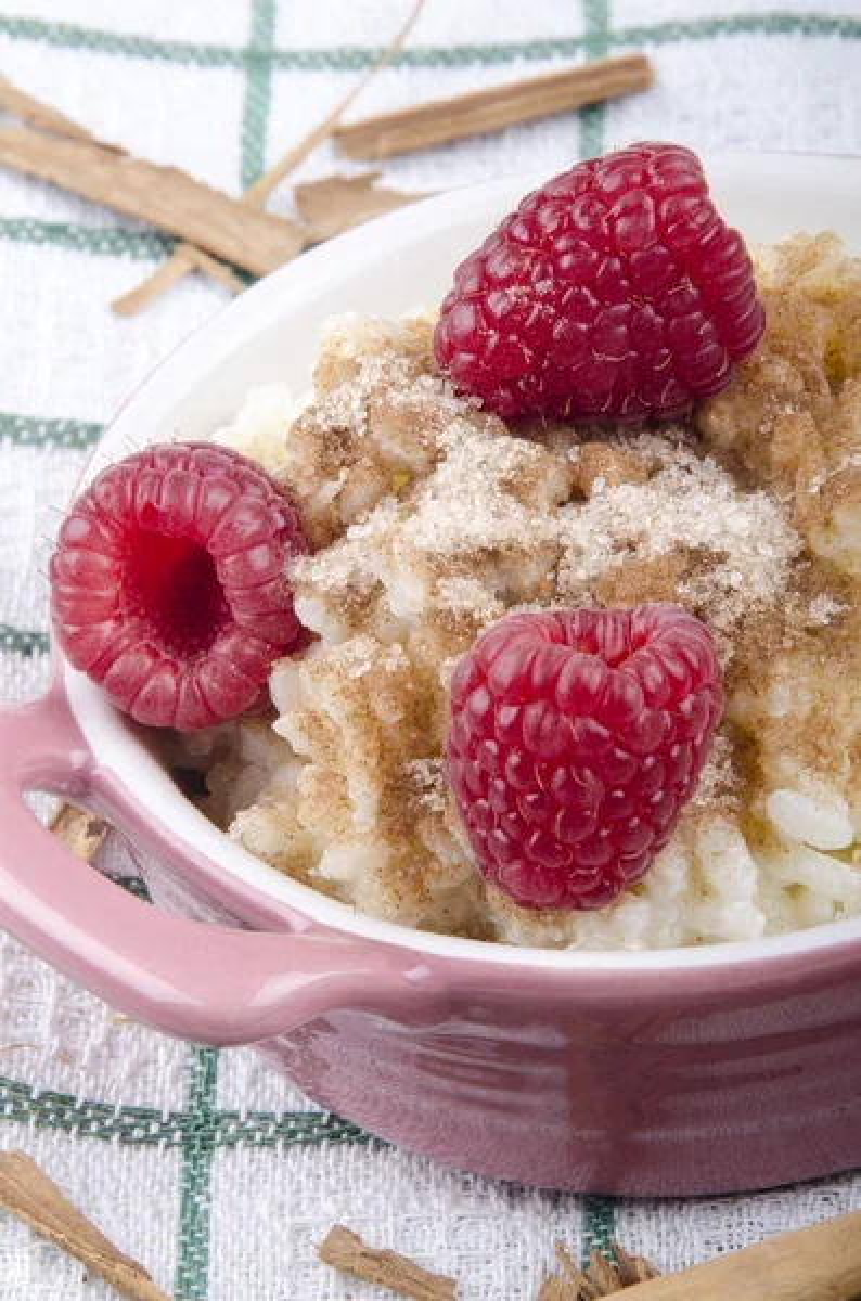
I need the width of the raspberry seen at column 604, row 295.
Probably around 2.1 centimeters.
I need to know which is nearer the camera, the raspberry seen at column 604, row 295 or the cinnamon stick seen at column 493, row 109.
The raspberry is nearer the lens.
How long is the cinnamon stick seen at column 493, row 109 from one end to the other?
Roughly 3.0 centimeters at its longest.
